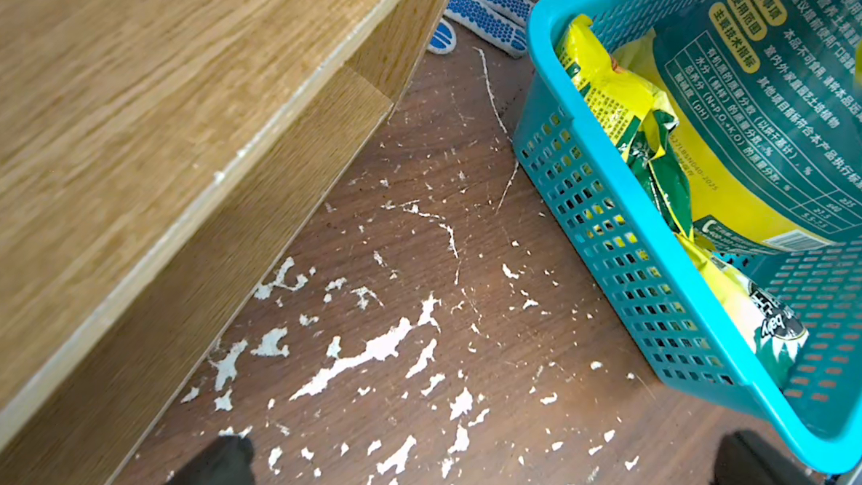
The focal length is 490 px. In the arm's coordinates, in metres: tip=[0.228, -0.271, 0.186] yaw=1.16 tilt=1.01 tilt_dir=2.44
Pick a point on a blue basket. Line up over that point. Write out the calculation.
Blue basket: at (856, 289)
Going straight down, the gripper lands at: (325, 456)
Error right in the image ≈ 0.320 m
Error up in the image ≈ 0.090 m
Image right, in the arm's axes = (cos(yaw), sin(yaw)) = (cos(1.16), sin(1.16)) = (0.399, 0.917)
Image up, in the arm's axes = (-sin(yaw), cos(yaw)) = (-0.917, 0.399)
Move = error right · image right + error up · image up = 0.320 · (0.399, 0.917) + 0.090 · (-0.917, 0.399) = (0.045, 0.329) m
Goal = tip + move = (0.228, -0.271) + (0.045, 0.329) = (0.273, 0.058) m
Length of the move = √(0.045² + 0.329²) = 0.332 m
Already lined up (within 0.02 m)? 0.332 ≥ 0.02, so no
